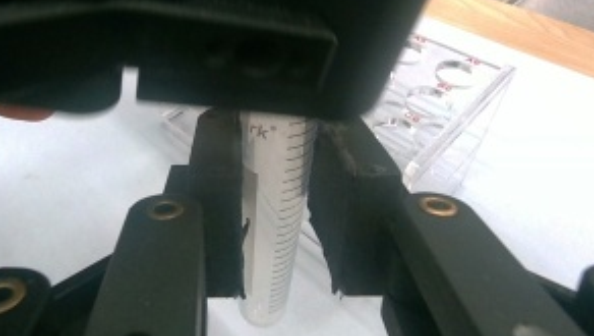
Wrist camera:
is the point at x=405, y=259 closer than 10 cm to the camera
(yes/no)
yes
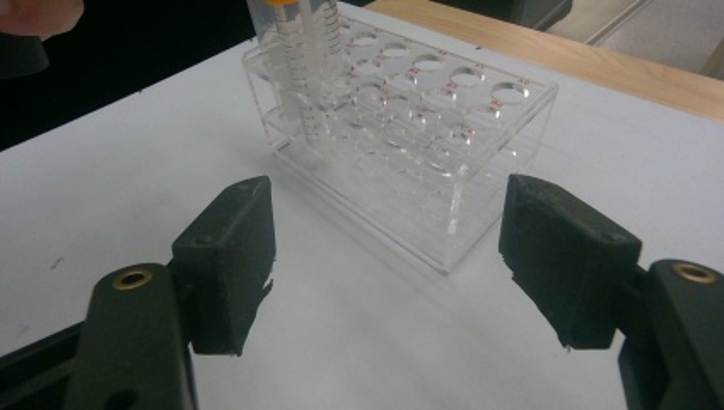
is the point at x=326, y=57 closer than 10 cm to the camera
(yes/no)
no
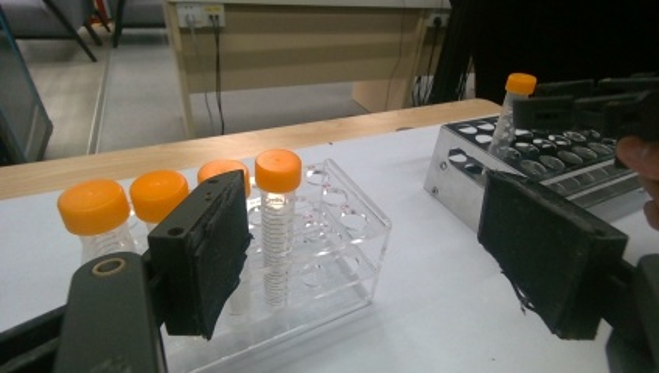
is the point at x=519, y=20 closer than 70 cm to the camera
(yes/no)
no
